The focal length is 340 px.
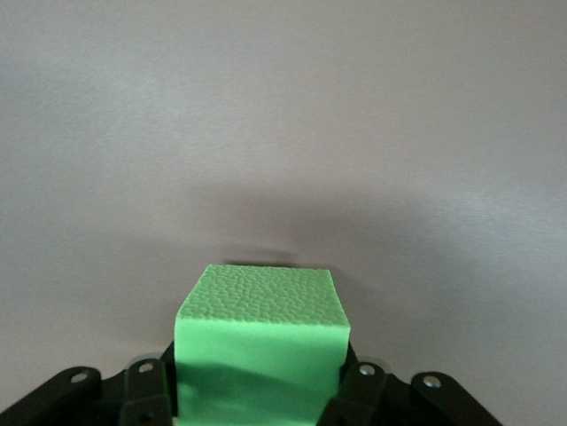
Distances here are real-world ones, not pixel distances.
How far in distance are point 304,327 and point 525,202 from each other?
0.527ft

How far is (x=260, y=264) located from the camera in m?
0.19

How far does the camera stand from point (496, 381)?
20.9cm

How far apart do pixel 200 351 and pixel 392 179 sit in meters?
0.13

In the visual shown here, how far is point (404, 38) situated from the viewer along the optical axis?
0.18m

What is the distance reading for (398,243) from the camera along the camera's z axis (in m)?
0.20

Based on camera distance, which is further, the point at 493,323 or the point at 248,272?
the point at 493,323

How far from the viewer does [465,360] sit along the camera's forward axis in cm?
20.7

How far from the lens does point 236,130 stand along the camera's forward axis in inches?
7.23

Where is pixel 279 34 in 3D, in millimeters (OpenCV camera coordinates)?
(-4, -95, 178)

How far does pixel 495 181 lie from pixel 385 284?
8.5 centimetres

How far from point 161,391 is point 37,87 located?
0.17 meters

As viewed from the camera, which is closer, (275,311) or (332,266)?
(275,311)

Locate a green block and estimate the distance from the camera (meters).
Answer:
(260, 351), 0.114 meters

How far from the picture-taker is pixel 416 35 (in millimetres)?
181

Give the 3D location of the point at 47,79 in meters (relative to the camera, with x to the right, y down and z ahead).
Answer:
(-0.124, -0.071, 0.177)

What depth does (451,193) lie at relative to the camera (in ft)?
0.63

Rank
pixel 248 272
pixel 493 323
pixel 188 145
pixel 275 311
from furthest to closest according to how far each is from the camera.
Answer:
pixel 493 323 → pixel 188 145 → pixel 248 272 → pixel 275 311
